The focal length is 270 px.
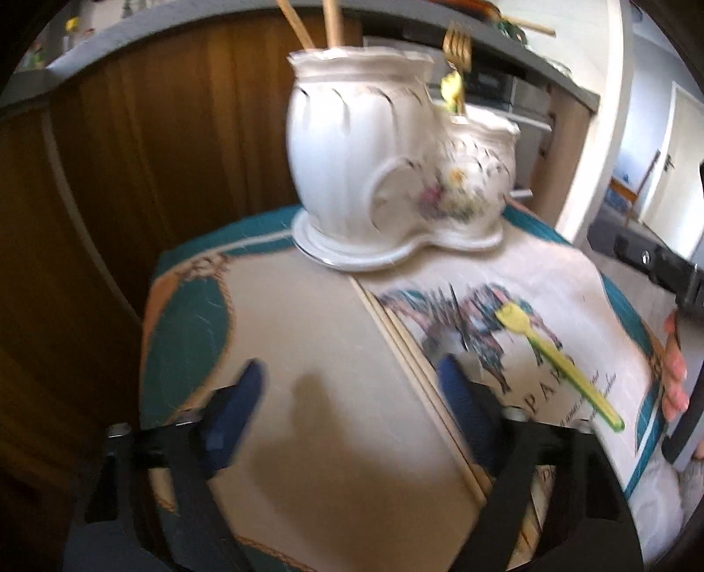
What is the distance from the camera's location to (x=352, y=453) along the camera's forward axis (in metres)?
0.116

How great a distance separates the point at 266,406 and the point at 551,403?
17.3 cm

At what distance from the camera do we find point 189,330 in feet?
0.525

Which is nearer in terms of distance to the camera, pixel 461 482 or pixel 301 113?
pixel 461 482

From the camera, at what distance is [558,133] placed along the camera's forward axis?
0.580 m

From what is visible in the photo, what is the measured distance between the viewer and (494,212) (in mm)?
183

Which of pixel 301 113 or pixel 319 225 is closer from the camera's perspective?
pixel 301 113

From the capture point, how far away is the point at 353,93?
109 millimetres

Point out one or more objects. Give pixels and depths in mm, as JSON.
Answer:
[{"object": "printed mat", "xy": [307, 352], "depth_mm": 158}]

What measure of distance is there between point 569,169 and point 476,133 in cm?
108.0

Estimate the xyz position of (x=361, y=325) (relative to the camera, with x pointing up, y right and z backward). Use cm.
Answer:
(-2.2, 0.6, -17.2)

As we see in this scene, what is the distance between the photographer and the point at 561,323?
170mm

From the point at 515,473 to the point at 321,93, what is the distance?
171 mm

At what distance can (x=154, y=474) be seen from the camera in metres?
0.092

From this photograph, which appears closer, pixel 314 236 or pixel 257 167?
pixel 314 236

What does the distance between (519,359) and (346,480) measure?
0.132m

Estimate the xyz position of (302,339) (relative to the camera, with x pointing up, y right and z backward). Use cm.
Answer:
(-3.0, -3.1, -16.3)

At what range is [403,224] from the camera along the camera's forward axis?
179 millimetres
